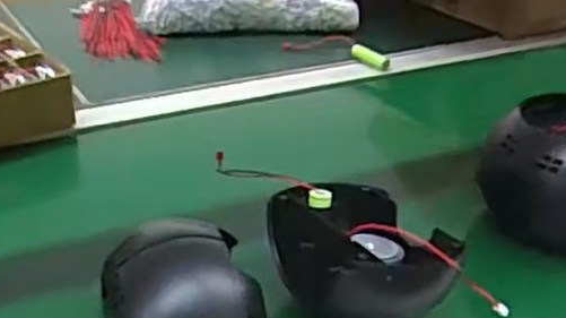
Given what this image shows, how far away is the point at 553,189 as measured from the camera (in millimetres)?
591

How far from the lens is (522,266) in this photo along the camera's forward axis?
62.6 cm

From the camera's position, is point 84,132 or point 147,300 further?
point 84,132

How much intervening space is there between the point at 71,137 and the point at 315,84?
300 mm

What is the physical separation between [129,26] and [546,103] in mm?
538

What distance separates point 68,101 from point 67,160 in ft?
0.189

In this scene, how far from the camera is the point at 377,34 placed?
1.216 metres

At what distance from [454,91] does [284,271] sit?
2.206ft

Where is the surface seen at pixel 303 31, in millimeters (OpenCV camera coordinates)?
(24, -158, 1012)

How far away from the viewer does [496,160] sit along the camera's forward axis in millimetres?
612

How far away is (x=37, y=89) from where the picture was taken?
705 mm

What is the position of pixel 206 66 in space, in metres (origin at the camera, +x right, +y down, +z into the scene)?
(-0.090, -0.108, 0.941)

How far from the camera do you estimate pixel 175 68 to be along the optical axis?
92.5 centimetres

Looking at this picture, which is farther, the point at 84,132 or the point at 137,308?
the point at 84,132

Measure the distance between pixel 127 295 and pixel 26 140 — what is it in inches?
11.58

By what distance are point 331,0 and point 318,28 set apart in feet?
0.122

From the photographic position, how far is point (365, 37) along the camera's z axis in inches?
48.38

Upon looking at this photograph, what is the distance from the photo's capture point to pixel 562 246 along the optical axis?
0.602 meters

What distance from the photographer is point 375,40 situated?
1.219 meters

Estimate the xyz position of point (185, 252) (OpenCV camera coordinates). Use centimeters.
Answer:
(-5.9, 5.7, 48.0)
